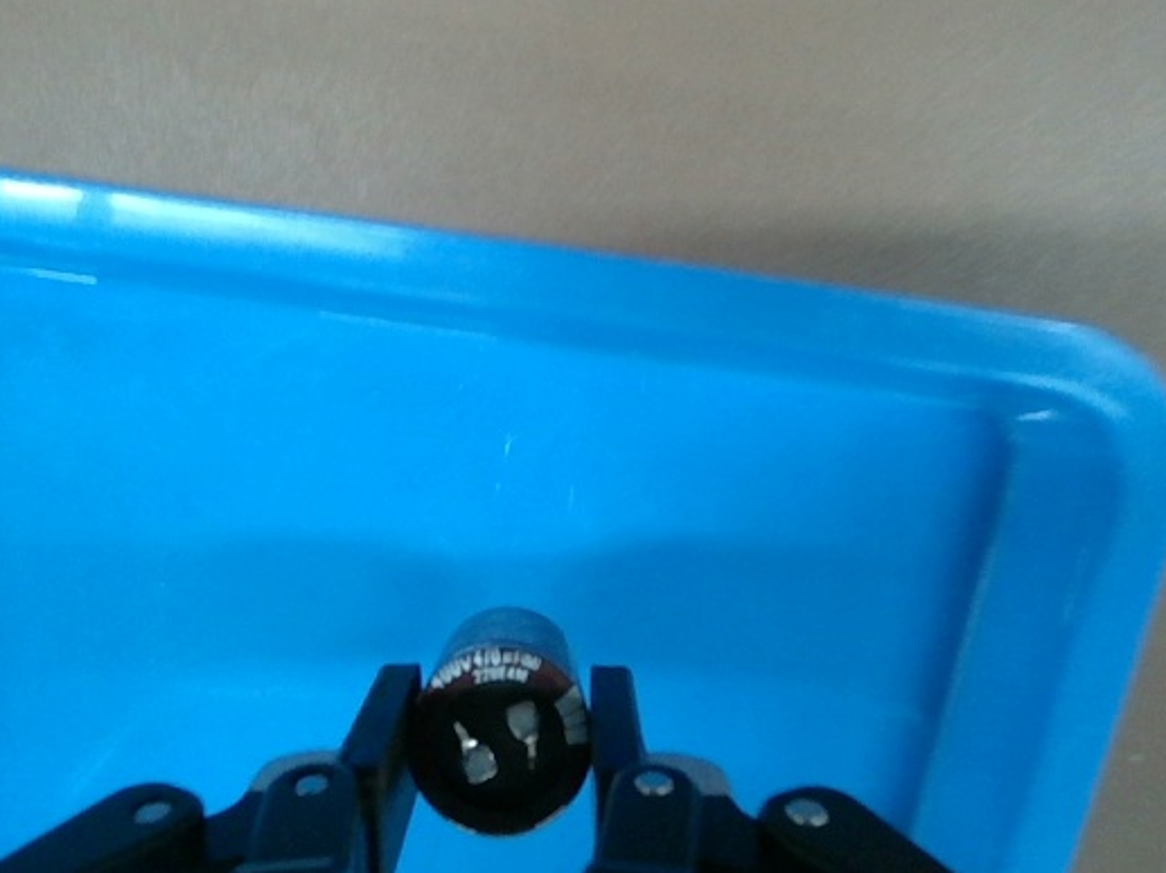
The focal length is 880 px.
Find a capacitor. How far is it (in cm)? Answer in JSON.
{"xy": [499, 713], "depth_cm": 13.8}
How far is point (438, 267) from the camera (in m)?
0.178
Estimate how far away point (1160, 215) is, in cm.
20.6
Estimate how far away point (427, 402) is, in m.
0.217
